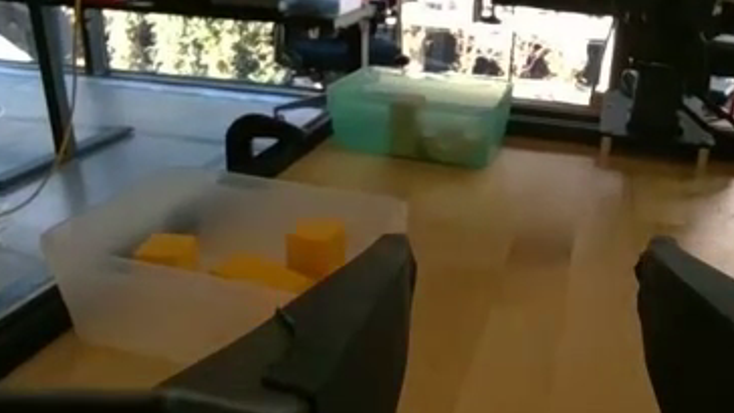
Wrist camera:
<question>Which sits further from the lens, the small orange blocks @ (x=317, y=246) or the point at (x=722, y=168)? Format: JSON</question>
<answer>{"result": "point at (x=722, y=168)"}</answer>
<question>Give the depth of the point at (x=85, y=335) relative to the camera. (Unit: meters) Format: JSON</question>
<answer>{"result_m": 0.43}</answer>
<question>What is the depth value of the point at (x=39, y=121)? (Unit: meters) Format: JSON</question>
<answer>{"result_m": 3.84}</answer>
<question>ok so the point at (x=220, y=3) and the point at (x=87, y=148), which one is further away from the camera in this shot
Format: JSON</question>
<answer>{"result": "point at (x=87, y=148)"}</answer>
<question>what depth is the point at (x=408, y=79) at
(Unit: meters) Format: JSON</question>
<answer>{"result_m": 0.76}</answer>
